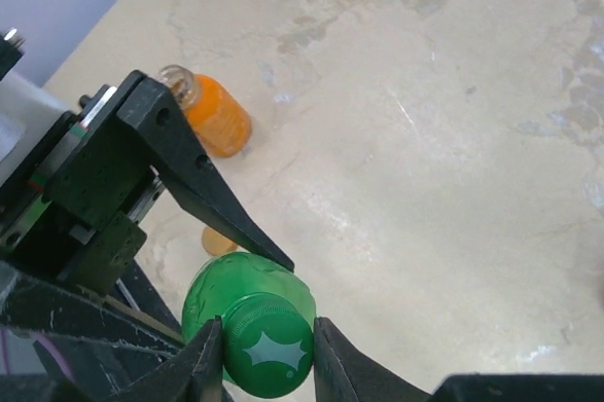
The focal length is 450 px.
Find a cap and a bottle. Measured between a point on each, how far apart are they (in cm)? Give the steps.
Cap: at (267, 330), depth ≈ 12.5 cm
Bottle: at (218, 119), depth ≈ 43.9 cm
Gap across the image ≈ 14.0 cm
Depth gap = 43.9 - 12.5 = 31.4 cm
Distance = √(gap across the image² + depth gap²) = √(14.0² + 31.4²) = 34.4 cm
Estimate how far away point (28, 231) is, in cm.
17.6
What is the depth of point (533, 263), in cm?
36.6
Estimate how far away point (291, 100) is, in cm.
48.9
